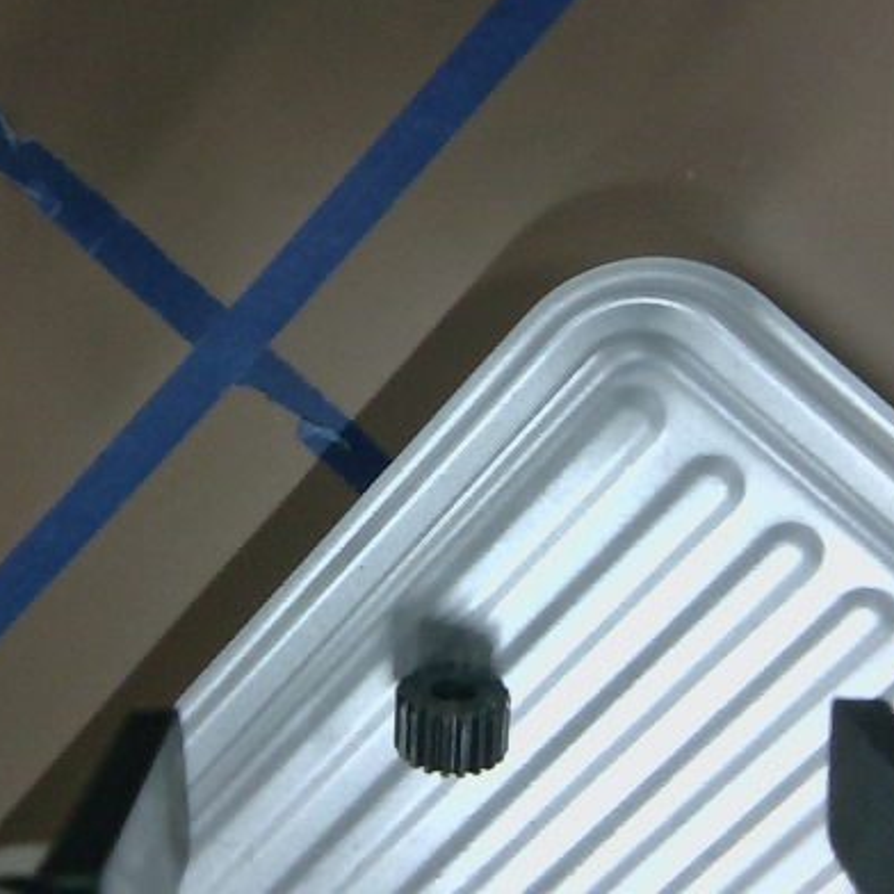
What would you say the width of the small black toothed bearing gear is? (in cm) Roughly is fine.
2 cm
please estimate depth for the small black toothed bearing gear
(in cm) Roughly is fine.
20 cm
